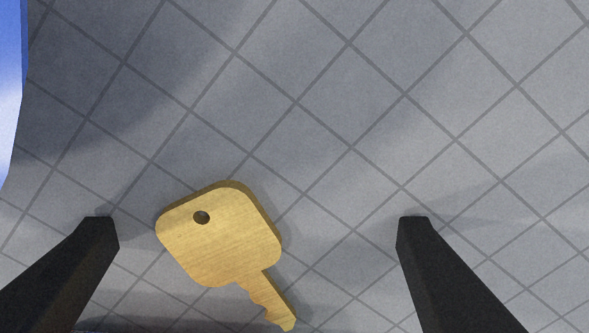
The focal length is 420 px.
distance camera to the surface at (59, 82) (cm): 8.8
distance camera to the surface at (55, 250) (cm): 9.0
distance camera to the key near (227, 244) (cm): 10.2
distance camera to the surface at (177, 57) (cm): 8.5
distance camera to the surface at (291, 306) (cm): 11.5
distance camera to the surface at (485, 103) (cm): 8.9
